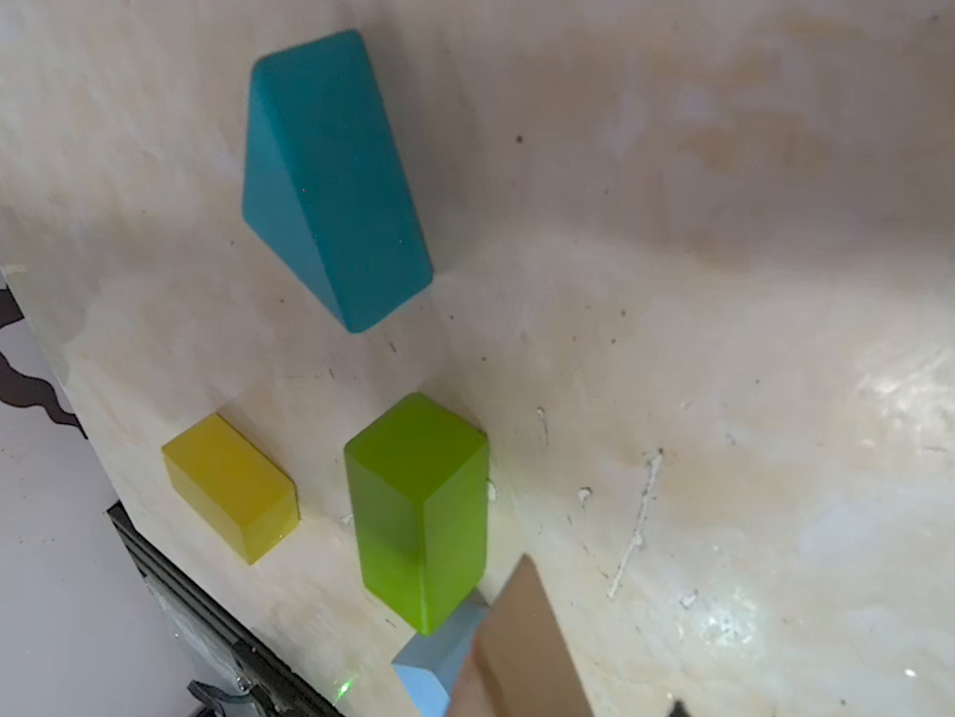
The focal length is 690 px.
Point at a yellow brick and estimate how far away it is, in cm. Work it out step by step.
Location: (229, 485)
Edge pixels: (181, 434), (285, 538)
Apparent span = √((285 − 181)² + (538 − 434)²) = 147 px
Real span ≈ 6.6 cm
Distance = focal length × real span / apparent span = 690 × 6.6 / 147 = 31.0 cm
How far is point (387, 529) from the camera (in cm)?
19.8
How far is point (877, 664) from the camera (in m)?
0.145
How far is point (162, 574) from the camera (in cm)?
62.3
